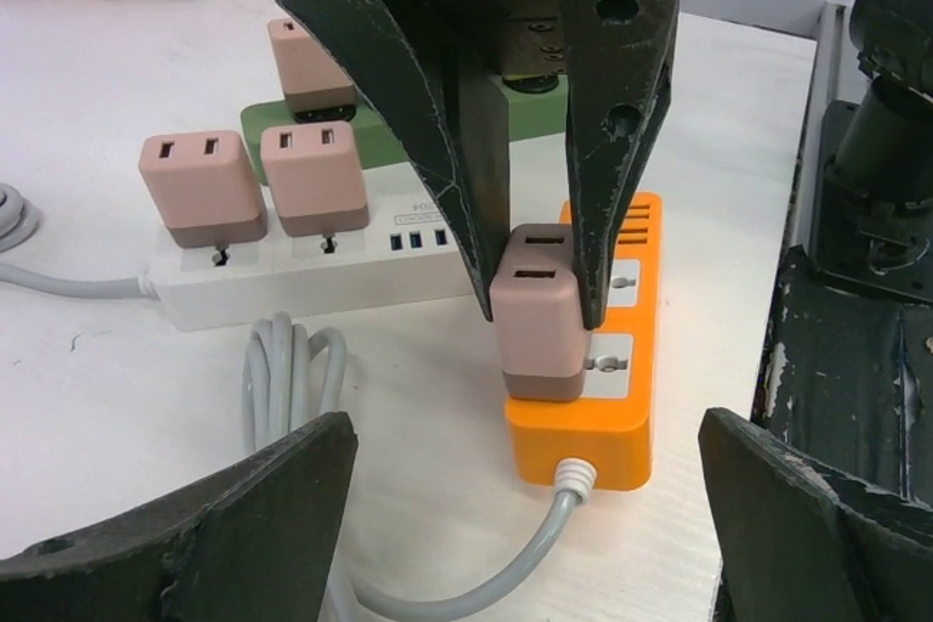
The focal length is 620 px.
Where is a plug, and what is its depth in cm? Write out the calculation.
Pixel: (194, 165)
Edge pixels: (192, 134), (211, 245)
Apparent size = sqrt((211 - 192)^2 + (245 - 134)^2) = 113 px
Actual size: about 5.0 cm
Distance from the camera = focal length * actual size / apparent size = 620 * 5.0 / 113 = 27.4 cm
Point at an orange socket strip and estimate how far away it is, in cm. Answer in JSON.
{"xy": [586, 429], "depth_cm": 19.6}
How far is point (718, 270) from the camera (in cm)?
34.5
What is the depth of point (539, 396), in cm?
20.3
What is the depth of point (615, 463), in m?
0.203
